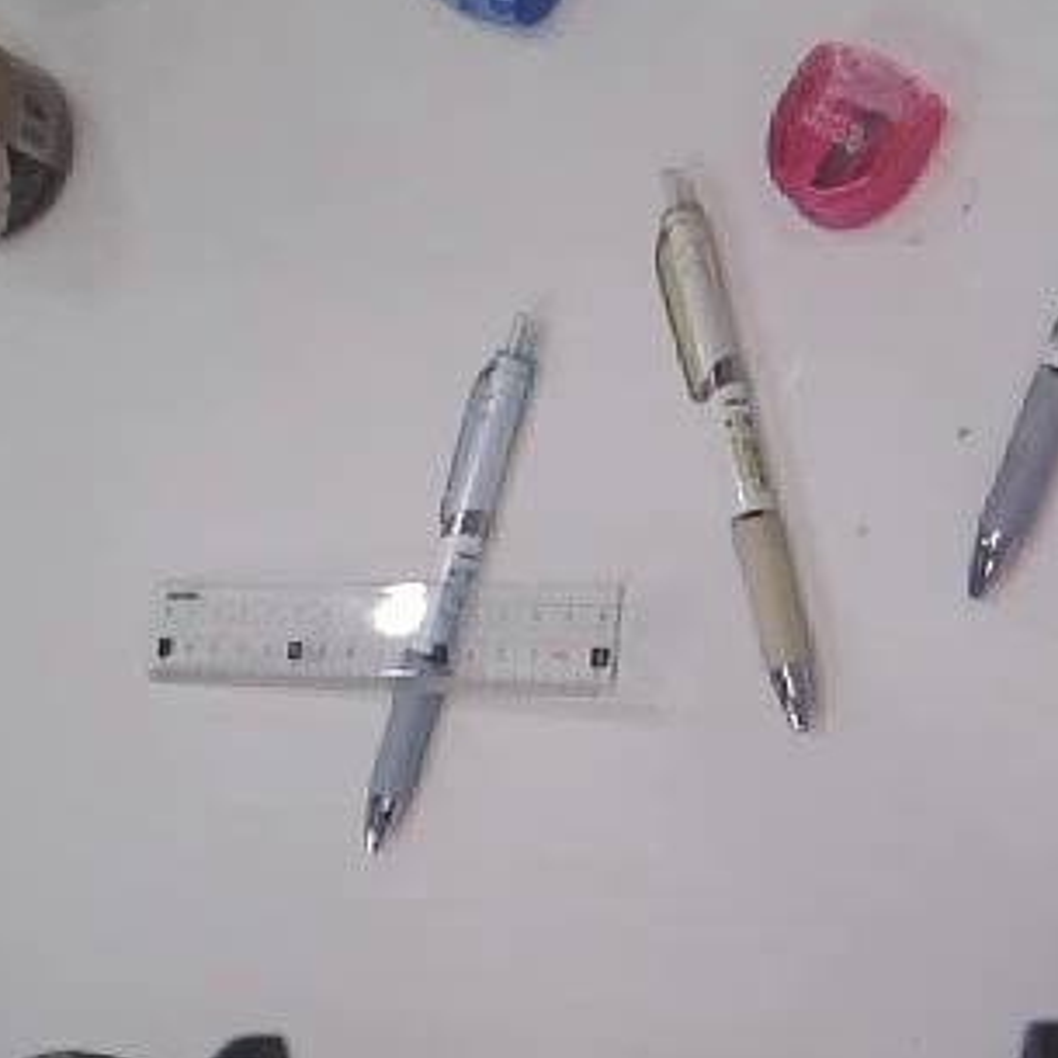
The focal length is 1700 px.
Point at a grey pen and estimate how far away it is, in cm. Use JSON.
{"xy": [504, 386], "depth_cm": 45.5}
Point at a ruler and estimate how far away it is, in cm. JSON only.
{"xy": [535, 640], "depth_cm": 43.9}
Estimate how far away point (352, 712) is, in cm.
47.7
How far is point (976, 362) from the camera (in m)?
0.413
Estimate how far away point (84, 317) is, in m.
0.525
